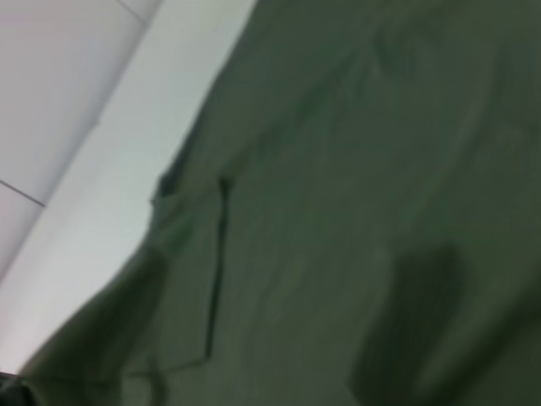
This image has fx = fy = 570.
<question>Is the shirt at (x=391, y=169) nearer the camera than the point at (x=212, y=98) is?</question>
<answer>yes</answer>
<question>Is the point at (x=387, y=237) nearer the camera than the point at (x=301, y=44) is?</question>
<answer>yes</answer>
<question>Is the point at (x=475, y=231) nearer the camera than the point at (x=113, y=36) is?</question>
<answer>yes</answer>
